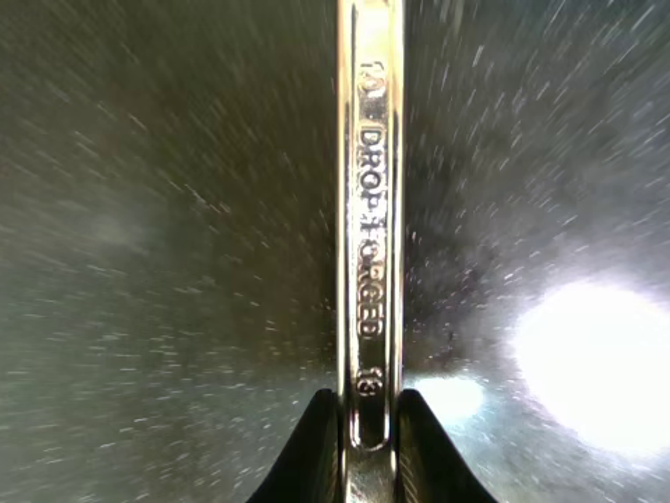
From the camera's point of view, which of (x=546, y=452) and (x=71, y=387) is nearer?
(x=546, y=452)

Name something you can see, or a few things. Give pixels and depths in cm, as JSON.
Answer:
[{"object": "wrench", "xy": [369, 210], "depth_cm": 7.6}]

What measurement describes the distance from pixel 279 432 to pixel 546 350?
0.09 m

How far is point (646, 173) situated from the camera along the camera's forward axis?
0.12 meters

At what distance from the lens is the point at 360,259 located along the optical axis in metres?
0.08

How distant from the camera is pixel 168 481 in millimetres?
152

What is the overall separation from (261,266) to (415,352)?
5.3 cm

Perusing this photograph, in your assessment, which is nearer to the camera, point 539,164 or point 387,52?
point 387,52

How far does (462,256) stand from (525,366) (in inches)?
1.47

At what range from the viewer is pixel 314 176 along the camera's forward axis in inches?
5.15

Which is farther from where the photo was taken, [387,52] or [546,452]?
[546,452]

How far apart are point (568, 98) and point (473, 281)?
5.6cm

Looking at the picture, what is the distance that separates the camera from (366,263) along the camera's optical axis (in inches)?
3.03

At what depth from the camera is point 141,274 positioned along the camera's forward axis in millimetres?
143

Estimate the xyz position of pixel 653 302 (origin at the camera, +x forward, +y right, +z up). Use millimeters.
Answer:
(121, 89, -14)

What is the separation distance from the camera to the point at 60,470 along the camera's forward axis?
157mm

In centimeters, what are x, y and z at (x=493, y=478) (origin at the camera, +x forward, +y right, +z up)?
(13.5, 4.8, -6.9)

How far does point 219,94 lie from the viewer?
0.13 m
